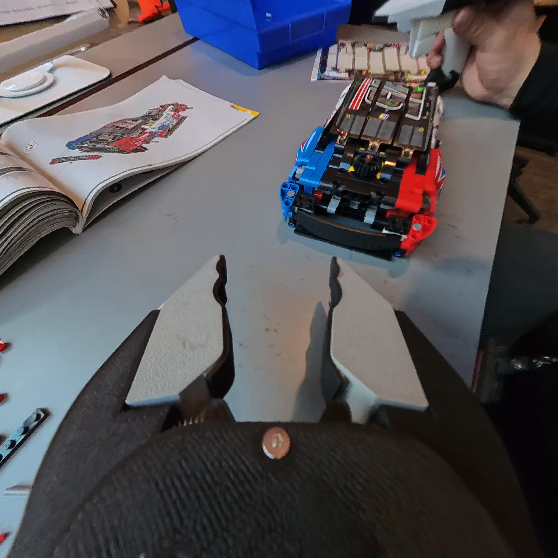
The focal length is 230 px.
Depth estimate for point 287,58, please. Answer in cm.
I'd say 41 cm.
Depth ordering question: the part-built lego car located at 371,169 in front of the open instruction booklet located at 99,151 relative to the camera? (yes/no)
Yes.
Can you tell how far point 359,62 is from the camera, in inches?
That's 16 in.
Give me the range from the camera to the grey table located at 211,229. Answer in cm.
23 cm, roughly.
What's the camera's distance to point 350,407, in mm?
Roughly 68 mm from the viewpoint.
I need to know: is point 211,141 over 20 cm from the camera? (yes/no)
Yes.
